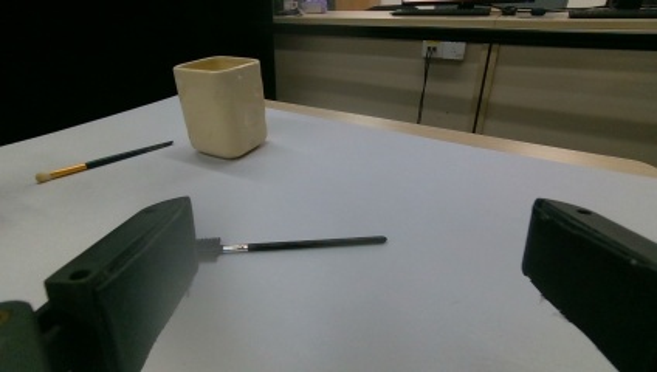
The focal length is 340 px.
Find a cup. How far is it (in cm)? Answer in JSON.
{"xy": [217, 81], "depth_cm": 36.9}
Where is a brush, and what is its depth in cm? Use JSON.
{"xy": [44, 177], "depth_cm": 38.7}
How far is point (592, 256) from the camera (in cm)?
6.3
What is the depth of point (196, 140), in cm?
42.5
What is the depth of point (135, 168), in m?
0.413
